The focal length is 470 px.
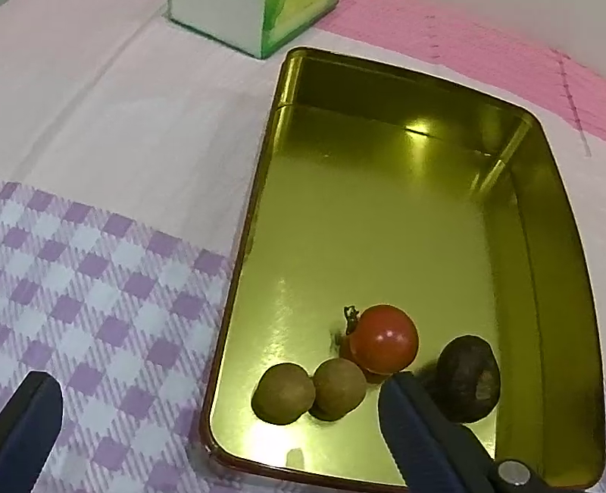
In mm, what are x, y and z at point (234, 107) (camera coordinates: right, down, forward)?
(-44, -93, 301)

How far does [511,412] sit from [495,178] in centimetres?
16.1

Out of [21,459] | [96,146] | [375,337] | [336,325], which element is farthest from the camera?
[96,146]

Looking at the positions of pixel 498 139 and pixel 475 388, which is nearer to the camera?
pixel 475 388

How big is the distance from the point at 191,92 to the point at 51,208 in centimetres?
12.7

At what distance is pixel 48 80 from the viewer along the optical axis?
290mm

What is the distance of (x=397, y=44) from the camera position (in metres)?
0.393

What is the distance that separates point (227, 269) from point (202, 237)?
23 mm

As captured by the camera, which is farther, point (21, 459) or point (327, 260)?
point (327, 260)

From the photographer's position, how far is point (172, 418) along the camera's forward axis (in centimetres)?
18.9

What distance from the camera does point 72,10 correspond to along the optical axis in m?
0.348

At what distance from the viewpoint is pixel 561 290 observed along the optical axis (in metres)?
0.233

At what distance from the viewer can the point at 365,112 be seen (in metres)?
0.308

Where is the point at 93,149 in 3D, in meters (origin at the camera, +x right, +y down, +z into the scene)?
(-0.125, -0.060, 0.260)

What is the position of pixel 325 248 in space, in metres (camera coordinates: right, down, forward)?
(0.012, 0.001, 0.250)

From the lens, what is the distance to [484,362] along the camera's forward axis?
0.657 ft

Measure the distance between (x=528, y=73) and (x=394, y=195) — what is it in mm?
263

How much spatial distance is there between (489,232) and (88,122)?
26.5cm

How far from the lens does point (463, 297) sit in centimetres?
25.0

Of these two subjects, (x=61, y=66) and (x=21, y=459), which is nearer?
(x=21, y=459)

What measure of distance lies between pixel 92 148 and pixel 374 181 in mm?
173

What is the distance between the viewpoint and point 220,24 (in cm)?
33.1

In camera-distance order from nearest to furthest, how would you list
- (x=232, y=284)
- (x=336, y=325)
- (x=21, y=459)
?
(x=21, y=459) → (x=232, y=284) → (x=336, y=325)
